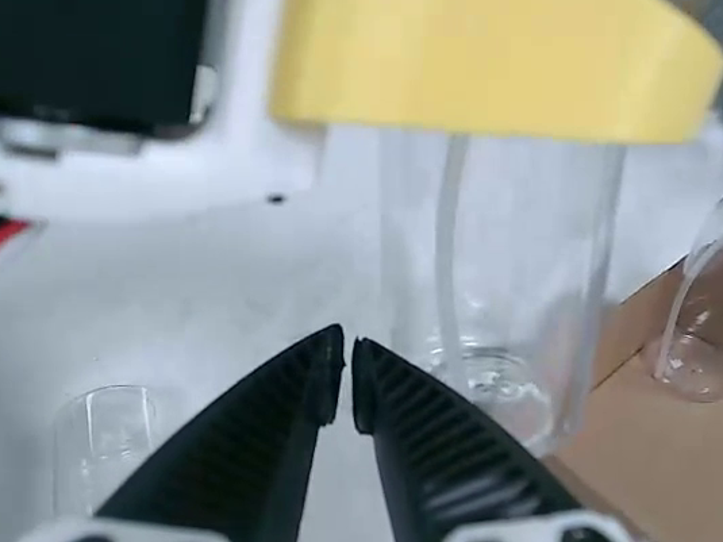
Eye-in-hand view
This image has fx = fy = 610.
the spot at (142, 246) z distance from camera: 36.4 cm
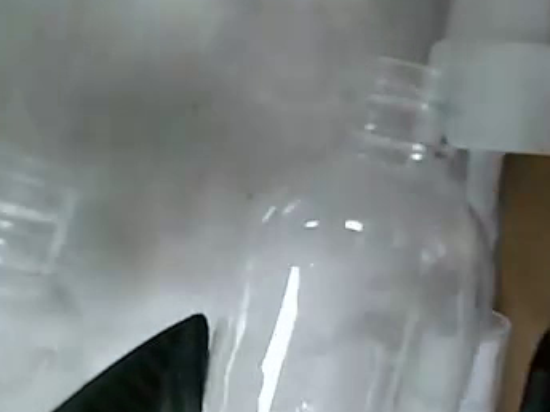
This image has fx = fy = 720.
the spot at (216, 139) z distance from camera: 14.4 cm
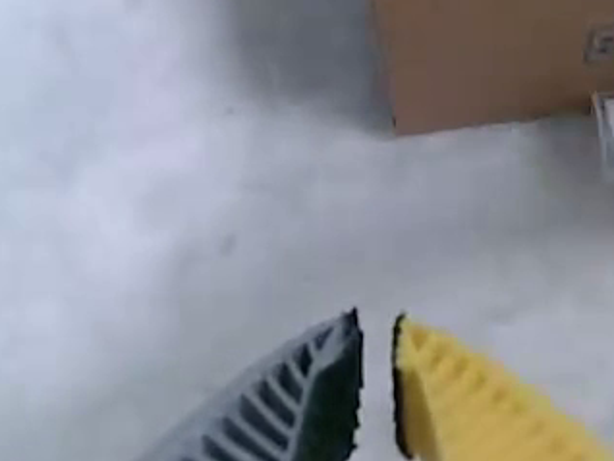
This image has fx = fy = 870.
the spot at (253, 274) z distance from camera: 17.0 cm
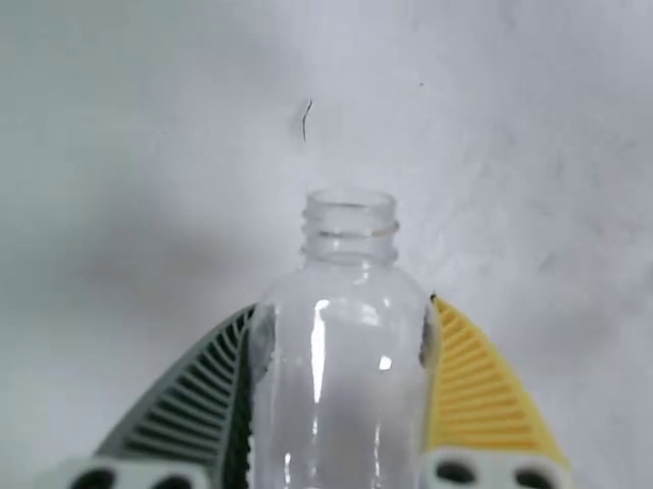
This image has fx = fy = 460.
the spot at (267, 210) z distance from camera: 18.4 cm
